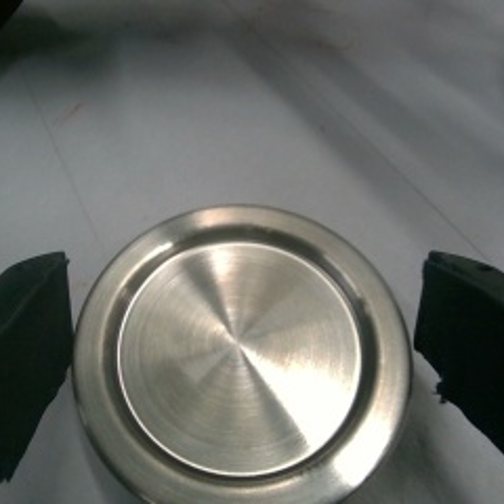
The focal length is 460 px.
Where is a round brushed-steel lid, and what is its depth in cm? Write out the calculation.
Location: (242, 353)
Edges: (76, 352), (408, 356)
Size in the image = √((408 − 76)² + (356 − 352)²) = 332 px
Real size ≈ 5.9 cm
Depth = focal length × real size / size in the image = 460 × 5.9 / 332 = 8.2 cm
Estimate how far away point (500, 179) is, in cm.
13.6
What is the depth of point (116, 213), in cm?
14.1
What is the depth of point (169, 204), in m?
0.14
